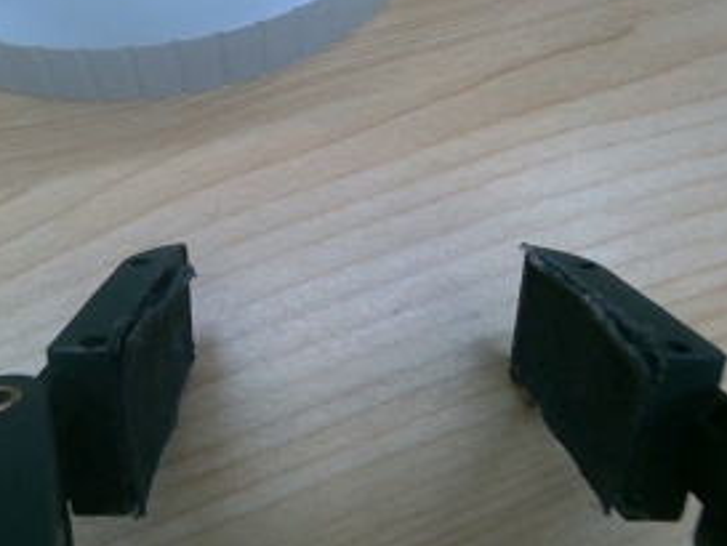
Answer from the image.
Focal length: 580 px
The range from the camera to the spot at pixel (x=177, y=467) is 9.6 cm.
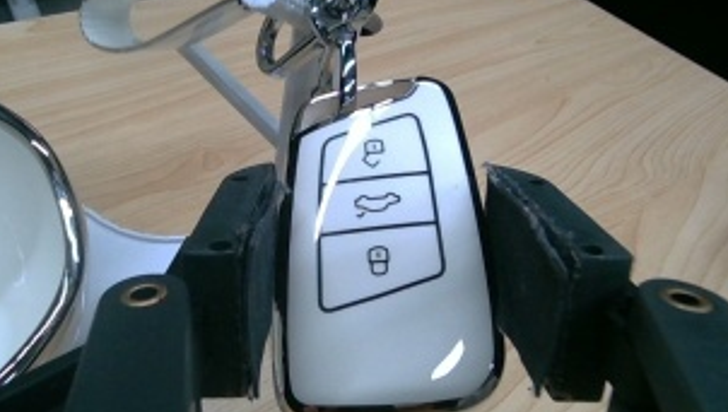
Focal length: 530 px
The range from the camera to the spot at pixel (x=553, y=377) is 7.9 cm.
